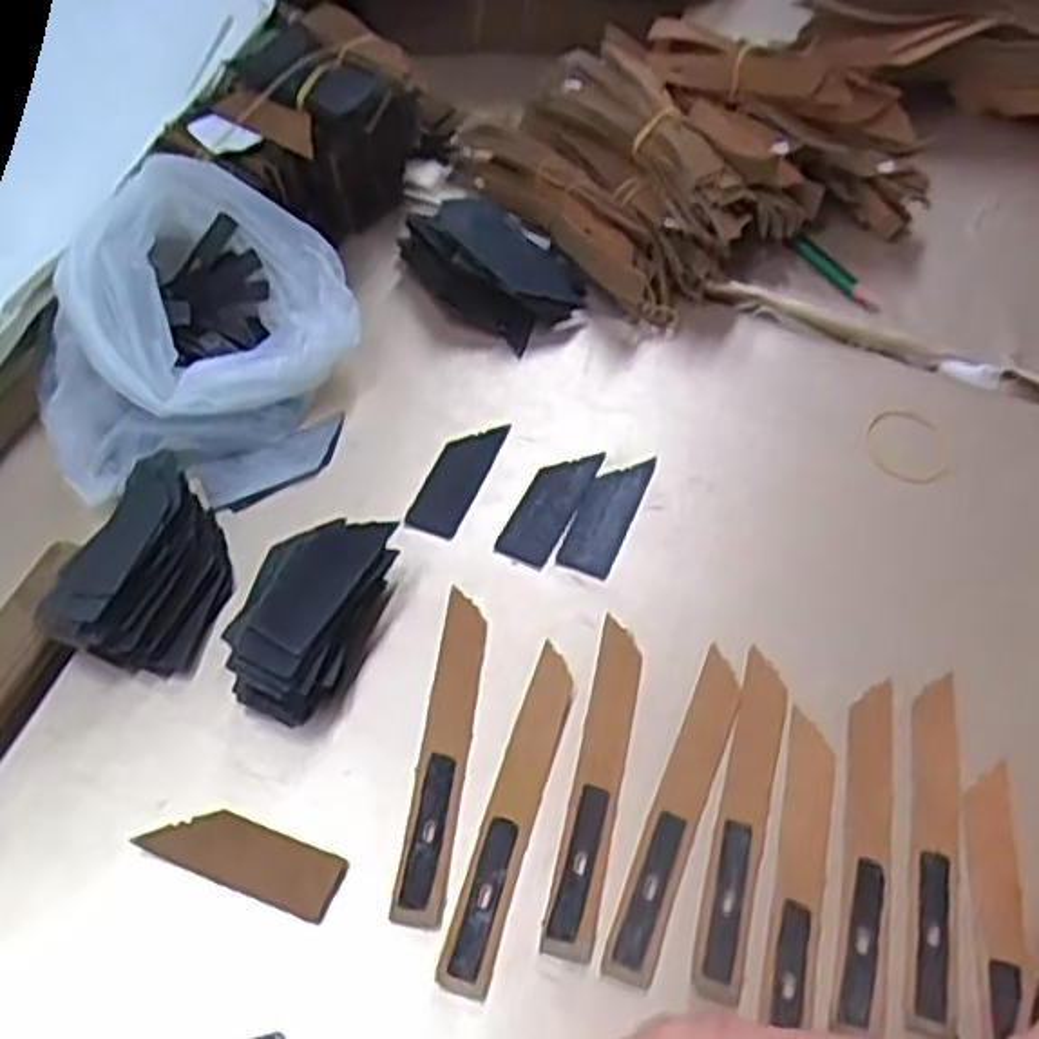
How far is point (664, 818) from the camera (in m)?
0.363
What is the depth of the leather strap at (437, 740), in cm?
37.4
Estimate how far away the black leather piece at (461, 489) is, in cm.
44.7
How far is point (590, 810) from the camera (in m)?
0.368
